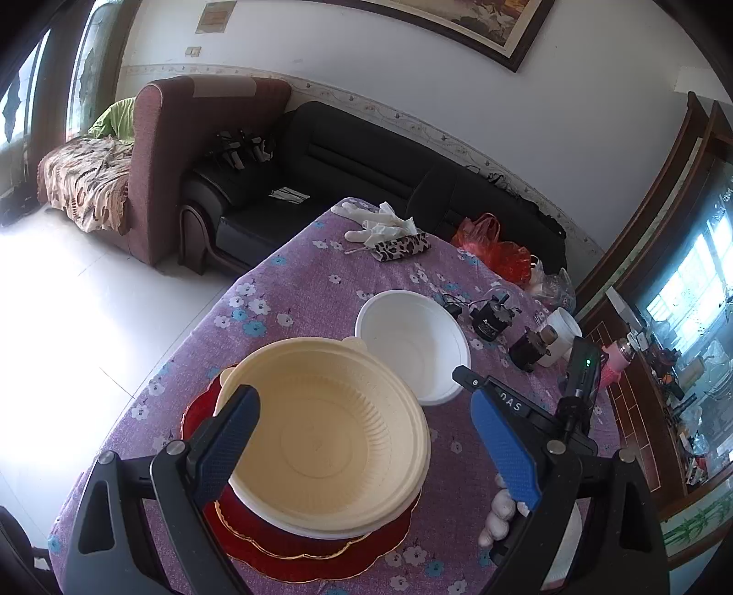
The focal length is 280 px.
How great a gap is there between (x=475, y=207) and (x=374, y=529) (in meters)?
1.50

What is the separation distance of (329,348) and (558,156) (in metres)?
1.86

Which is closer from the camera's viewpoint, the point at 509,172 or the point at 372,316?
the point at 372,316

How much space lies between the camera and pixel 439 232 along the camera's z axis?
1.41 metres

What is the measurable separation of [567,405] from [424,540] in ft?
0.63

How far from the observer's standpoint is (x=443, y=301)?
0.52 metres

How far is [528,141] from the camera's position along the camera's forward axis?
1257mm

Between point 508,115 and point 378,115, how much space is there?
776mm

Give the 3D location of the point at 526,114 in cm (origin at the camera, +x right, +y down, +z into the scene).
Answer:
(93.0, -113.6, 115.5)

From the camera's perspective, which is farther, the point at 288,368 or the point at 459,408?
the point at 459,408

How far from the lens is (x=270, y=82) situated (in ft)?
3.67

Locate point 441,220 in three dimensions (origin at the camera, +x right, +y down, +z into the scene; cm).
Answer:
(39.1, -46.1, 138.5)

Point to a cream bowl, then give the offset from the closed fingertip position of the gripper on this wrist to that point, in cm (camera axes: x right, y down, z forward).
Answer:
(328, 437), offset (-3.2, 7.2, 8.4)

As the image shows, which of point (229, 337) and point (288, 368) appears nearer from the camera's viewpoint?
point (288, 368)

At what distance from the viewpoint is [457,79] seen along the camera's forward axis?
1.14 m

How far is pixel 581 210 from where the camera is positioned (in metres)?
1.40

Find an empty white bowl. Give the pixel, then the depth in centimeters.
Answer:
(412, 345), 38.4 centimeters

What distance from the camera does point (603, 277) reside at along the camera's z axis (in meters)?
1.34

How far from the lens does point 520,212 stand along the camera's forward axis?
52.95 inches

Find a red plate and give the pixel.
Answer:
(293, 556)
